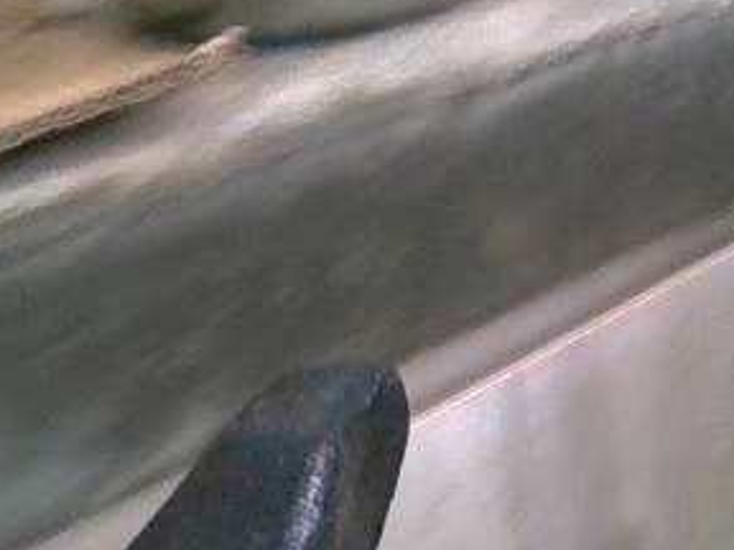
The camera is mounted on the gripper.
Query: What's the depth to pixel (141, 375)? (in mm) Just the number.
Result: 255
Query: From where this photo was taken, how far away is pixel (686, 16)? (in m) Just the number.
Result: 0.314
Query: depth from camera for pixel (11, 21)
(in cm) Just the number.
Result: 40.7
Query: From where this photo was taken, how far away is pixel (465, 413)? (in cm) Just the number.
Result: 31.4
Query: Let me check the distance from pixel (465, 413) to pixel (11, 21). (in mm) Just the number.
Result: 229
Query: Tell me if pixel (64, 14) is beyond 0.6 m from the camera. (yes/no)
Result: no
